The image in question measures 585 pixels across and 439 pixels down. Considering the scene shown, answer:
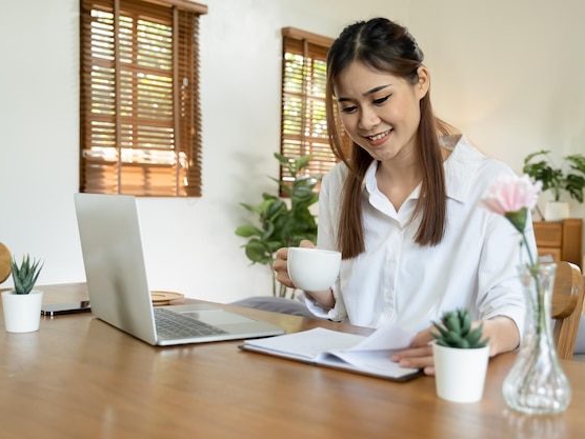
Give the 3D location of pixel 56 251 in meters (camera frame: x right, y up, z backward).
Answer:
(-1.24, -0.17, -3.85)

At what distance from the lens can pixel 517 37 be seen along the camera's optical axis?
5.76 m

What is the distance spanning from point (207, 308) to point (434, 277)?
492mm

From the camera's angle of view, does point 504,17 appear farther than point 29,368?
Yes

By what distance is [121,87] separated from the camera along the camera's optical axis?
4127mm

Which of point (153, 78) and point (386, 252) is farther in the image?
point (153, 78)

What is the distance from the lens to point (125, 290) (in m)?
1.26

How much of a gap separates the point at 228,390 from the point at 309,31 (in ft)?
15.2

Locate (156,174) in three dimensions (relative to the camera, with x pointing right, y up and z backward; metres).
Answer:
(-0.81, 0.27, -4.34)

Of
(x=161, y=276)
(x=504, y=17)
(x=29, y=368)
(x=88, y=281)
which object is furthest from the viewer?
(x=504, y=17)

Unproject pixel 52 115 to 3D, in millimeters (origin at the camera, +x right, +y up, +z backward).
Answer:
(-1238, 536, -3781)

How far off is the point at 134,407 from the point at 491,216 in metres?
0.88

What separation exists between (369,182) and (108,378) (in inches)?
33.7

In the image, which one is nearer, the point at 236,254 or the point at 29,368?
the point at 29,368

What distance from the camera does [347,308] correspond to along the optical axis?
5.38ft

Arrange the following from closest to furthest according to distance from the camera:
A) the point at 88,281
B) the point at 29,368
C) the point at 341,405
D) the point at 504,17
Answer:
1. the point at 341,405
2. the point at 29,368
3. the point at 88,281
4. the point at 504,17

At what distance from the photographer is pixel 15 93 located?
3621 mm

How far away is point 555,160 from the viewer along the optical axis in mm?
5532

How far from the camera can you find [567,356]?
4.53ft

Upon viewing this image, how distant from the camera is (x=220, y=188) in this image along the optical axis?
15.5 feet

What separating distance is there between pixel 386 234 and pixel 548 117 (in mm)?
4382

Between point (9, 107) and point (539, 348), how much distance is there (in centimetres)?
332

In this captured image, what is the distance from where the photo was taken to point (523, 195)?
2.54ft
